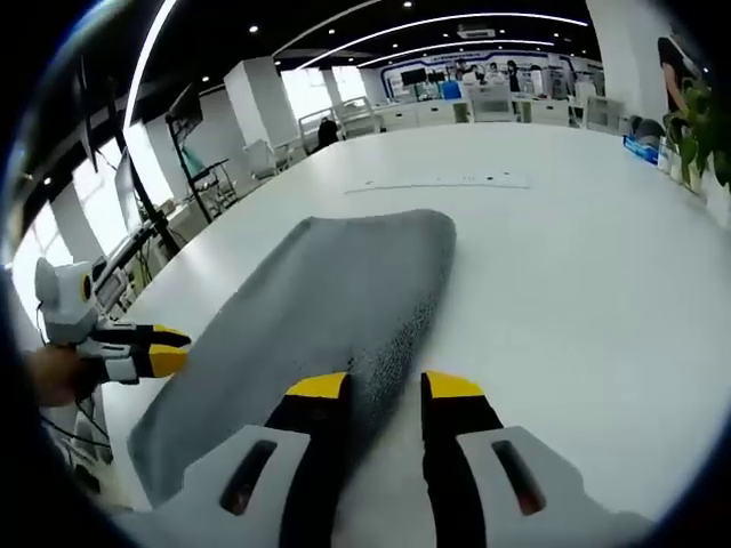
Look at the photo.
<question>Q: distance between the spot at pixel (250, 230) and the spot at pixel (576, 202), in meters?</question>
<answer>0.508 meters</answer>
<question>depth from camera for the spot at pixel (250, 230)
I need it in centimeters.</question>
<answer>39.7 centimeters</answer>
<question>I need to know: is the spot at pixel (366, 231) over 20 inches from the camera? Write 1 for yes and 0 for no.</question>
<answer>0</answer>
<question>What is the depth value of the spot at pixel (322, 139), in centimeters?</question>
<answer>241.4 centimeters</answer>
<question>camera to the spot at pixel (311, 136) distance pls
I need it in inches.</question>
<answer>100.7 inches</answer>
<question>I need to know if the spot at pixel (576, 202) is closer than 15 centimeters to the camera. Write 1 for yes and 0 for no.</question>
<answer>0</answer>
